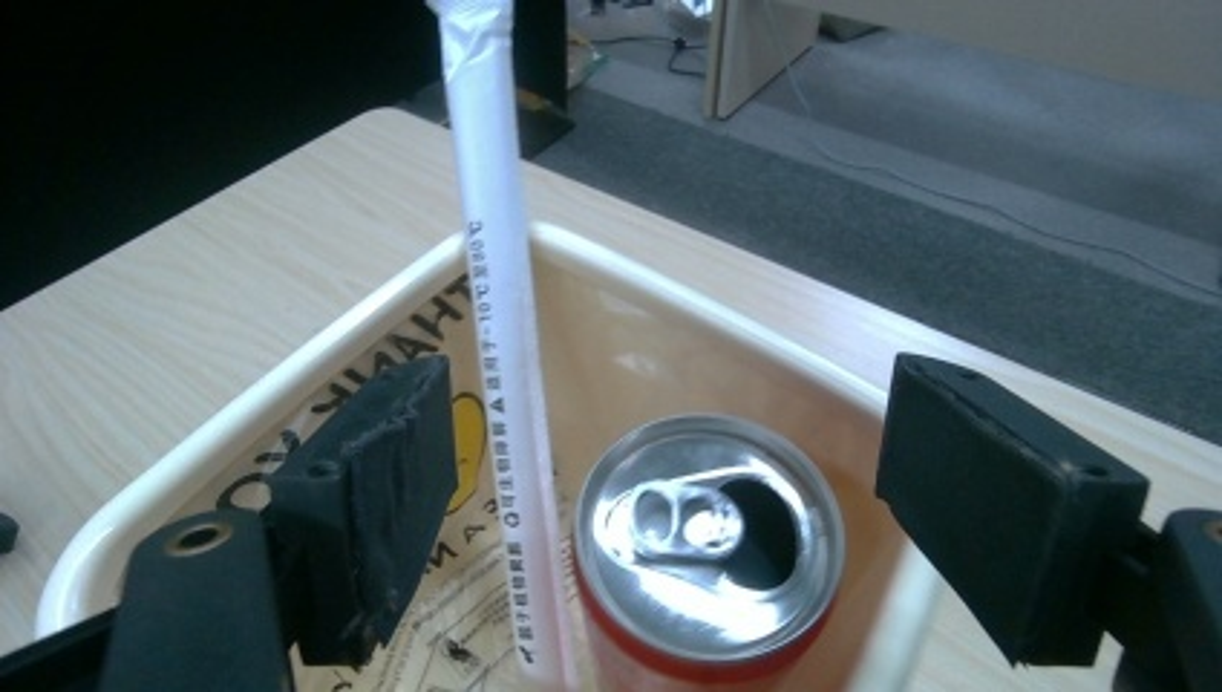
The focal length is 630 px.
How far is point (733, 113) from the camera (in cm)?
169.4
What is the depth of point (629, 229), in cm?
42.8
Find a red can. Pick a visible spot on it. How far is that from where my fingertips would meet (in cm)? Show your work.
Where the fingertips would meet: pixel (659, 382), depth ≈ 11.2 cm
Red can: pixel (707, 523), depth ≈ 12.9 cm
Ahead = object depth - fingertip depth = 12.9 - 11.2 = 1.7 cm
Right of the fingertips ≈ 1.1 cm
Down from the fingertips ≈ 3.0 cm
Distance = sqrt(ahead^2 + right^2 + down^2) = sqrt(1.7^2 + 1.1^2 + 3.0^2) = 3.6 cm
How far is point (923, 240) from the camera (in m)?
1.36
